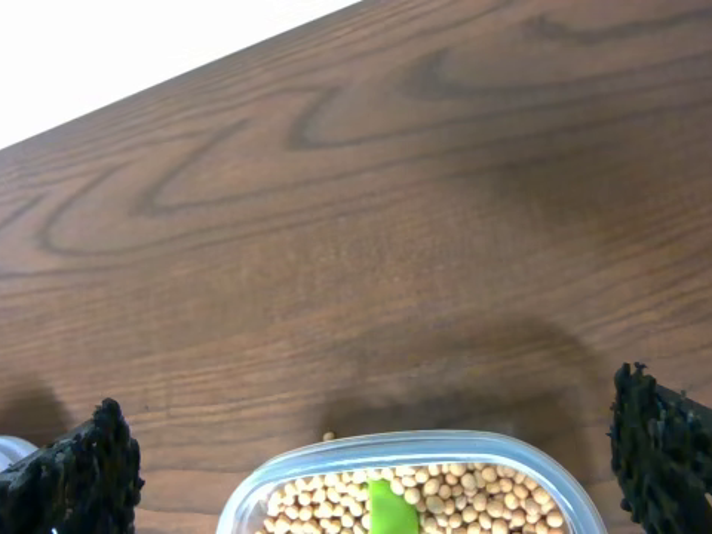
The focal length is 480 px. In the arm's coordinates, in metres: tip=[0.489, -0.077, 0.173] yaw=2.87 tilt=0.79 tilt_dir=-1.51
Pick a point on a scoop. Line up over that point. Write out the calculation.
Scoop: pixel (384, 506)
Going straight down, the gripper lands at: (443, 430)
Error right in the image ~ -0.032 m
Error up in the image ~ -0.033 m
Image right, in the arm's axes = (cos(yaw), sin(yaw)) = (cos(2.87), sin(2.87)) = (-0.963, 0.268)
Image up, in the arm's axes = (-sin(yaw), cos(yaw)) = (-0.268, -0.963)
Move = error right * image right + error up * image up = -0.032 * (-0.963, 0.268) + (-0.033) * (-0.268, -0.963) = (0.040, 0.023) m
New position = tip + move = (0.489, -0.077) + (0.040, 0.023) = (0.529, -0.054) m
Length of the move = sqrt(0.040**2 + 0.023**2) = 0.046 m
Already lined up (within 0.02 m)? 0.046 >= 0.02, so no
